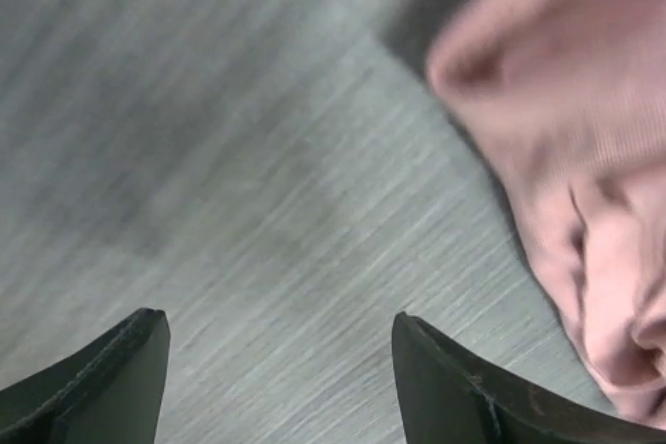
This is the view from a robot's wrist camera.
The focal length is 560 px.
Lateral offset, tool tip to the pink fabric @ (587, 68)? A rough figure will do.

right: 8 centimeters

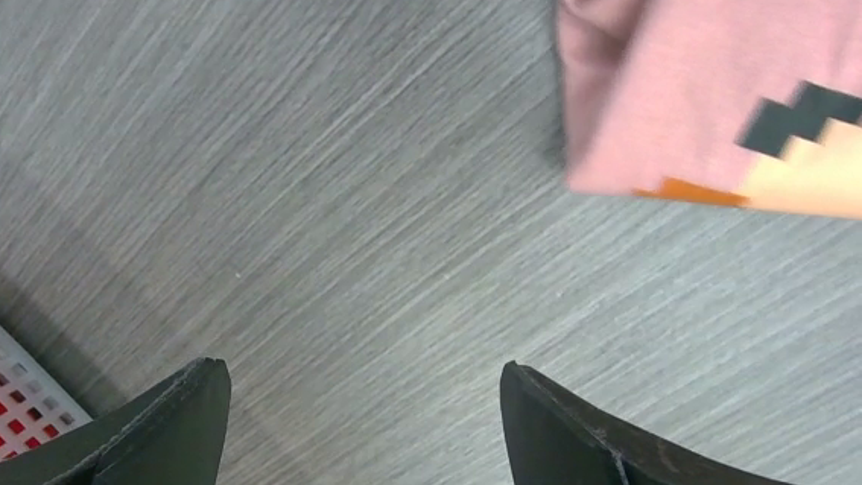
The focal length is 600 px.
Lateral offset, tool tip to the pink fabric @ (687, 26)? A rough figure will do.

right: 9 centimeters

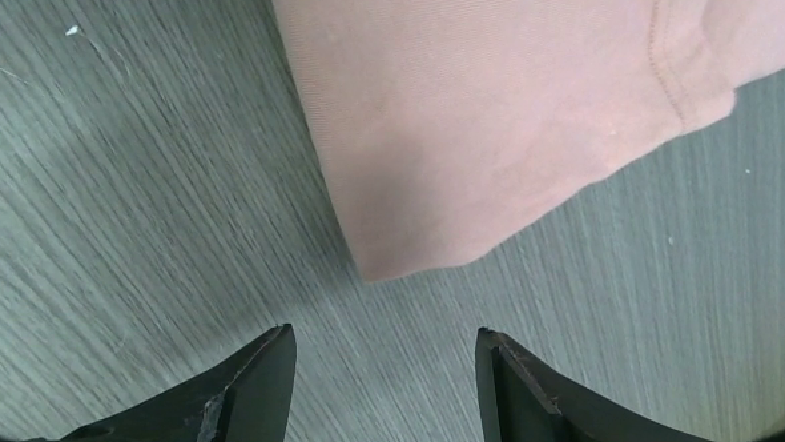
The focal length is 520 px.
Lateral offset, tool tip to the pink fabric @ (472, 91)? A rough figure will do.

right: 3 centimeters

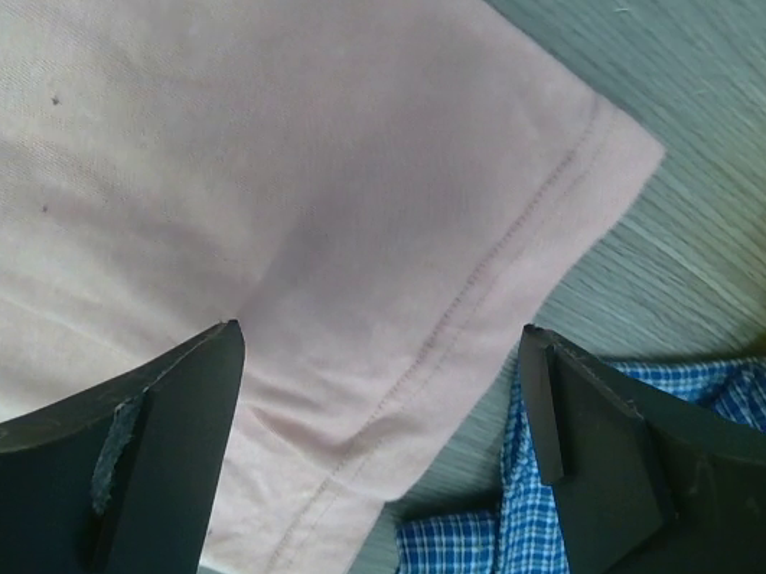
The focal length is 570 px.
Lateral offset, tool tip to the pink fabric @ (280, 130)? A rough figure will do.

left: 3 centimeters

